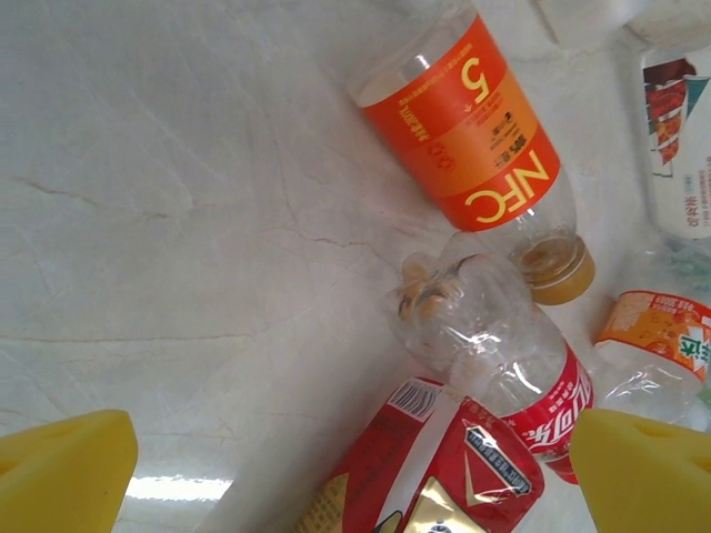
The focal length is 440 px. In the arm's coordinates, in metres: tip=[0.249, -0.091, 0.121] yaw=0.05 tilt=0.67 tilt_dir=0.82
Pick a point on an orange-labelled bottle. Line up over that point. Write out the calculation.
Orange-labelled bottle: at (472, 138)
Going straight down, the gripper lands at: (228, 352)
Gap right in the picture ≈ 0.078 m
Gap up in the picture ≈ 0.085 m
Picture right, in the arm's axes = (cos(yaw), sin(yaw)) = (cos(0.05), sin(0.05)) = (0.999, 0.050)
Picture up, in the arm's axes = (-sin(yaw), cos(yaw)) = (-0.050, 0.999)
Move = gap right · picture right + gap up · picture up = 0.078 · (0.999, 0.050) + 0.085 · (-0.050, 0.999) = (0.074, 0.089) m
Target = tip + move = (0.249, -0.091) + (0.074, 0.089) = (0.323, -0.002) m
Length of the move = √(0.074² + 0.089²) = 0.116 m
Lined up before moving (within 0.02 m)? 0.116 ≥ 0.02, so no
